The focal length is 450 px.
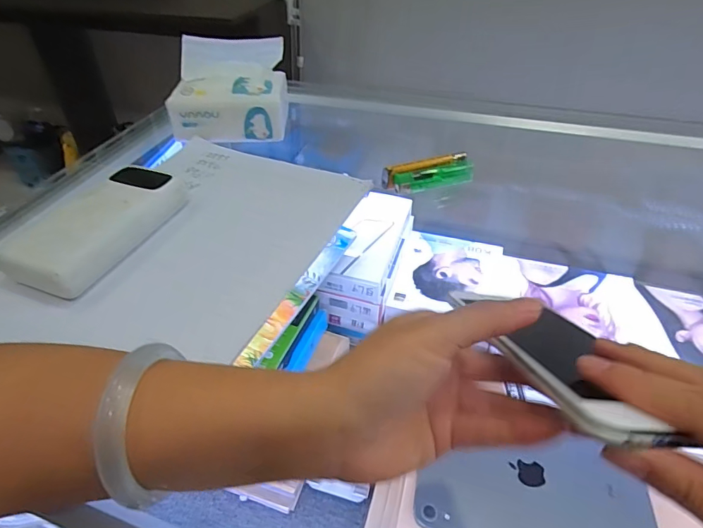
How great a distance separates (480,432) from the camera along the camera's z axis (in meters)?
0.209

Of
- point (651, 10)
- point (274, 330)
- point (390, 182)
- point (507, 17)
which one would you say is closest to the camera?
point (390, 182)

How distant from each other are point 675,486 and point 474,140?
83.6cm

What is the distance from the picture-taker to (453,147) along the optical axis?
0.920 metres

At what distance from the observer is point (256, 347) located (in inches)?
18.17

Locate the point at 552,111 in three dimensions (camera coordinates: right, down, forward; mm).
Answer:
(646, -492, 1509)

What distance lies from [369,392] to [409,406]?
0.021m

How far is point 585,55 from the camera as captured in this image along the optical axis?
55.00 inches

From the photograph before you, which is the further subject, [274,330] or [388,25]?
[388,25]

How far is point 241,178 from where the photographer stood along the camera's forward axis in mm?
429

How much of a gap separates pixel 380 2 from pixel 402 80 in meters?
0.249

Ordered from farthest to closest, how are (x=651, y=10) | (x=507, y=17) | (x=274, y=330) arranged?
(x=507, y=17)
(x=651, y=10)
(x=274, y=330)

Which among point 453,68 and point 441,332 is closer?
point 441,332

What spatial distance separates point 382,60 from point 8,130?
5.707ft

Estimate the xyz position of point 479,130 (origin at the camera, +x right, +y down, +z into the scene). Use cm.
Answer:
(25.5, -26.8, 92.5)

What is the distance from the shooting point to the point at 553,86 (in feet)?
4.863

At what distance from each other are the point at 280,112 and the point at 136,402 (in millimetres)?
366

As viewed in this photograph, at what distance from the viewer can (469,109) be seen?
1.578 meters

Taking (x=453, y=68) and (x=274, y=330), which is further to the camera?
(x=453, y=68)

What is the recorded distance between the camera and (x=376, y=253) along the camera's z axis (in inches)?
22.82

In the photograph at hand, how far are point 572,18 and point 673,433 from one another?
1508 millimetres

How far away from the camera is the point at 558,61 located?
144.0cm

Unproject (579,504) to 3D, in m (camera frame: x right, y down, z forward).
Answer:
(0.195, 0.207, 0.402)
